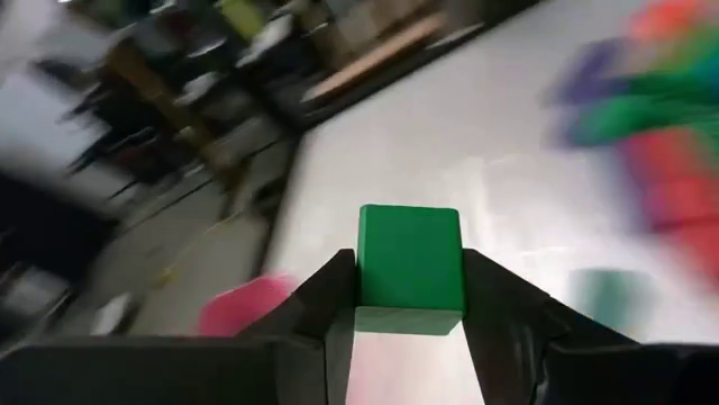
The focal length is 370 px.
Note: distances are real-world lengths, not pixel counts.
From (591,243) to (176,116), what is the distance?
116.81 inches

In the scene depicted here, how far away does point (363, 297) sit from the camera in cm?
9.4

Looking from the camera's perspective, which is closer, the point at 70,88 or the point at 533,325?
the point at 533,325

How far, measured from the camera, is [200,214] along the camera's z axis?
3.070m

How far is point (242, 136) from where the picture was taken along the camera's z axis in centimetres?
336.7

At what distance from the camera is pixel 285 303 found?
0.072 meters

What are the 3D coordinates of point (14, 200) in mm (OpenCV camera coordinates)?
(-2967, -43, 3062)

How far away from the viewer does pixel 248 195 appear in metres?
2.757

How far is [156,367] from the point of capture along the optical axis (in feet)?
0.117

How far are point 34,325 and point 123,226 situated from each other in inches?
43.61

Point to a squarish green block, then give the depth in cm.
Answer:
(410,268), 9.8 cm

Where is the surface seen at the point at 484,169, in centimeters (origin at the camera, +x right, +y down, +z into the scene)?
(12.3, -3.7, 36.6)

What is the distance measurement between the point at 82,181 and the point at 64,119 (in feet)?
2.230

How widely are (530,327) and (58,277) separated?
431.0 cm

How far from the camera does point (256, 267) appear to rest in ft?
1.616

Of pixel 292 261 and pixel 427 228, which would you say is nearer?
pixel 427 228

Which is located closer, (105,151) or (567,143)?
(567,143)

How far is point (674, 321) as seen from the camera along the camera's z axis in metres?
0.208
